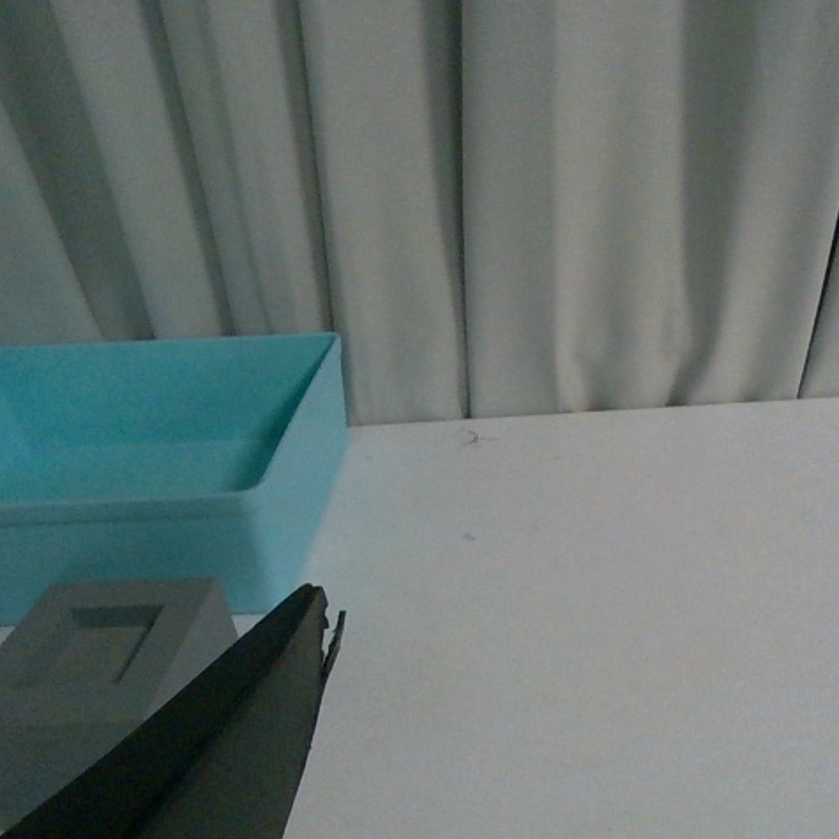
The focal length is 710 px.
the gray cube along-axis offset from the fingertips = 16.8 centimeters
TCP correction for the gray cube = 21.8 centimeters to the left, 19.8 centimeters down
